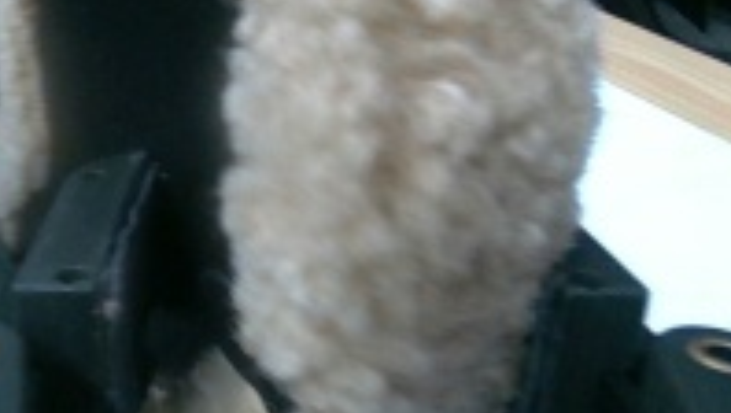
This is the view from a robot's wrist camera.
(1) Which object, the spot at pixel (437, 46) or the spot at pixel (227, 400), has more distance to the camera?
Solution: The spot at pixel (227, 400).
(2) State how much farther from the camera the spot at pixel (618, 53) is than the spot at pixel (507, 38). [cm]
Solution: About 50.0 centimeters.
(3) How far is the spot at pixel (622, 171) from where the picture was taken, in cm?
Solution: About 44.2 centimeters.
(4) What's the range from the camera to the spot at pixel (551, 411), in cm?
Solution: About 8.1 centimeters.
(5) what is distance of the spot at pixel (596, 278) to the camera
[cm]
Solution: About 8.0 centimeters.
